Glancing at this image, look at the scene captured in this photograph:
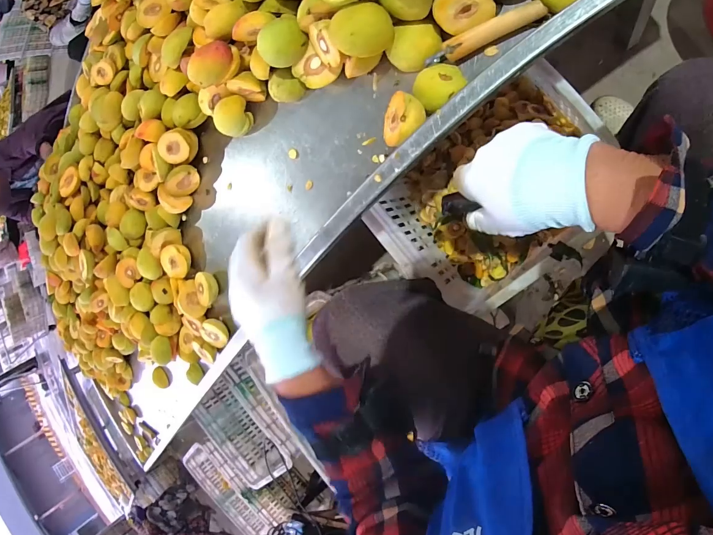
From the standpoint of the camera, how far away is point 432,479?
0.310 m

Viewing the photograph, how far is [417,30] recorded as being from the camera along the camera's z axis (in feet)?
1.085

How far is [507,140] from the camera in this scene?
0.259 m

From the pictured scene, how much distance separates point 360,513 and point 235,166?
1.652 feet

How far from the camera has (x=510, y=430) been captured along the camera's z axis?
8.76 inches

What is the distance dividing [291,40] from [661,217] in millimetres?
403

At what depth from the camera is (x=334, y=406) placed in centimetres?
32.7

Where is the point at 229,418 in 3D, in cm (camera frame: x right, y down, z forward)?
(-46.2, 50.7, 118.5)

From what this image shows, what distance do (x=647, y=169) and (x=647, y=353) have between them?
11.8 cm

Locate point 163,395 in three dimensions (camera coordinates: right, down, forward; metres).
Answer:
(-0.593, 0.356, 0.973)

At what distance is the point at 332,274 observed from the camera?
3.288 ft

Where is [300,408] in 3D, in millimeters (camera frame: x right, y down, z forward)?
(-56, 129, 332)

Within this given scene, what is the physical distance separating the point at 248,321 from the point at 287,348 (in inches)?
1.88

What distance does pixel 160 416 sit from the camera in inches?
39.98

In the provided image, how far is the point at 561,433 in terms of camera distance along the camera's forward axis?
0.190m

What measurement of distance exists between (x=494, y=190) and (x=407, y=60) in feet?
0.640

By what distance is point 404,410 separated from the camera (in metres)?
0.368
